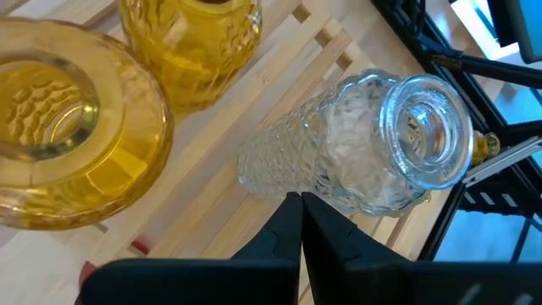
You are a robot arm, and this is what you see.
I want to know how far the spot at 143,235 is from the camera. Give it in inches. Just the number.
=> 6.6
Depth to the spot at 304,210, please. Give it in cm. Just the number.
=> 8.9
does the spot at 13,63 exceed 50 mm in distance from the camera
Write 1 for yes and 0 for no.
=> 1
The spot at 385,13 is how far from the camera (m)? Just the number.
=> 0.488
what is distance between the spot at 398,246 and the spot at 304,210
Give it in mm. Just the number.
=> 202
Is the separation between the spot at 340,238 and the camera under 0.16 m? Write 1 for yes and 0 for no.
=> 1
